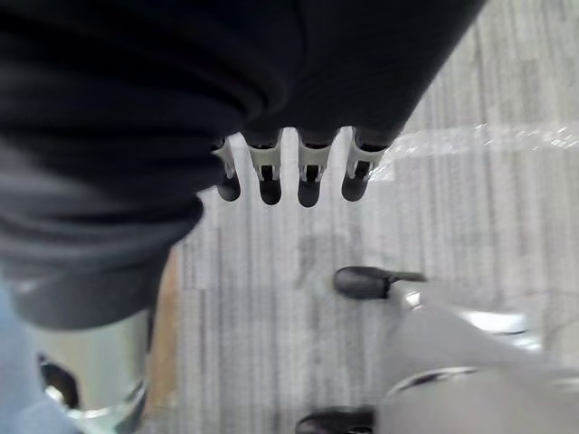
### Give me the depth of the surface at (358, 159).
approx. 0.141 meters

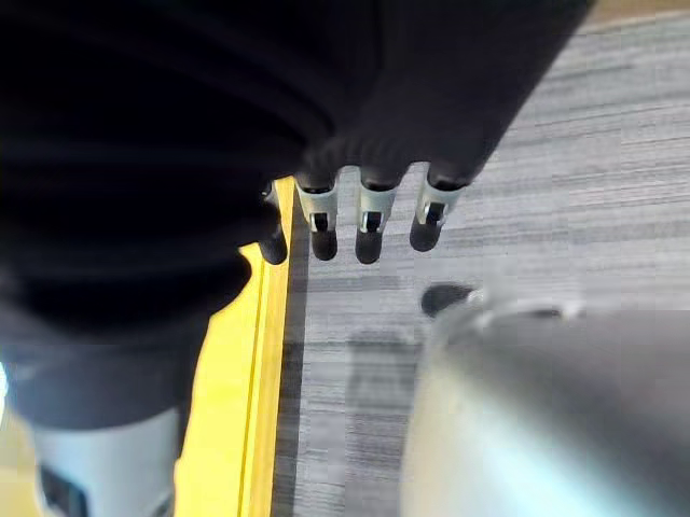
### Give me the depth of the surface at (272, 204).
approx. 0.078 meters

